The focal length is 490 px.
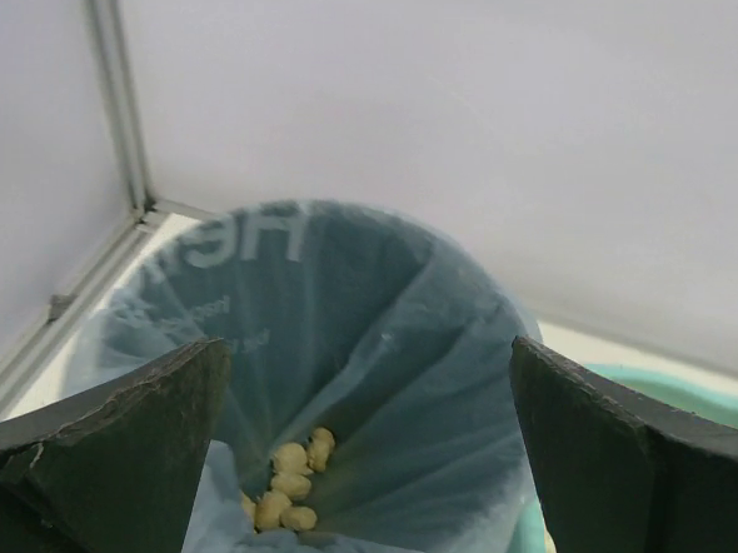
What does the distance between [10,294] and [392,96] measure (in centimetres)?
47.9

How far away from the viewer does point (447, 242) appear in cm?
33.8

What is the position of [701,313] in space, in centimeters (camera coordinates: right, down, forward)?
(44.9, 5.0, 65.9)

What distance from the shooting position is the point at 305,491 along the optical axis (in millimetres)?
434

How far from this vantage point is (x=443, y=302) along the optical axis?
1.089ft

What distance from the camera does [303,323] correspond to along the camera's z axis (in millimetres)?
392

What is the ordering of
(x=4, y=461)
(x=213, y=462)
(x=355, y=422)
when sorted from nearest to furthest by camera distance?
(x=4, y=461)
(x=213, y=462)
(x=355, y=422)

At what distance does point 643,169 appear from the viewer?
0.542 metres

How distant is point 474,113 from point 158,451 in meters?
0.513

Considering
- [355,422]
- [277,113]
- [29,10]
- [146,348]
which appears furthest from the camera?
[277,113]

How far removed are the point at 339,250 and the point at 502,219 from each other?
33.3 centimetres

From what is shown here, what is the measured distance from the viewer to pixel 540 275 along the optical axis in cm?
67.3

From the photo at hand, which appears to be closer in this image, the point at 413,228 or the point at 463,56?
the point at 413,228

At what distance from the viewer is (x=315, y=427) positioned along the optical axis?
453 mm

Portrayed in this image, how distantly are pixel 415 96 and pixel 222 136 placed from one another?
0.258 meters

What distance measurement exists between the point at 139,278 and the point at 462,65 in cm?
39.3

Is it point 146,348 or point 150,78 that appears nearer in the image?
point 146,348

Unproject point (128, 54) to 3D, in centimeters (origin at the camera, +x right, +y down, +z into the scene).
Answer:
(-28.5, -26.3, 57.9)

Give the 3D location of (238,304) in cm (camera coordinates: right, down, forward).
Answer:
(-9.3, 2.0, 34.6)

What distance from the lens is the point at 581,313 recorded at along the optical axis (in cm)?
70.4

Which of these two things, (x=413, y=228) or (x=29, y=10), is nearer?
(x=413, y=228)

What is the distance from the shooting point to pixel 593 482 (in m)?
0.093

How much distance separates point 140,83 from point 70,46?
0.292ft
